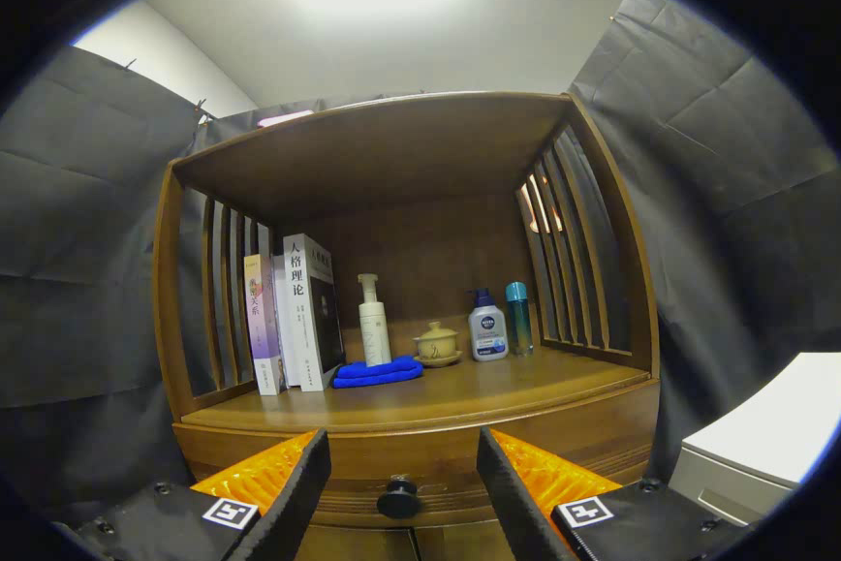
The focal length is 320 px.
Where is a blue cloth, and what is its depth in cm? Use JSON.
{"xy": [357, 376], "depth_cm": 43.6}
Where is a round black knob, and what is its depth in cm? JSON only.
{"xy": [399, 505], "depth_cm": 22.5}
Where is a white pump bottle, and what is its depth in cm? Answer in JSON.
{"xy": [374, 330], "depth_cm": 51.5}
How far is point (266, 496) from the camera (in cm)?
8.0
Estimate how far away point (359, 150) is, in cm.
37.4
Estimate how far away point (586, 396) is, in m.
0.258
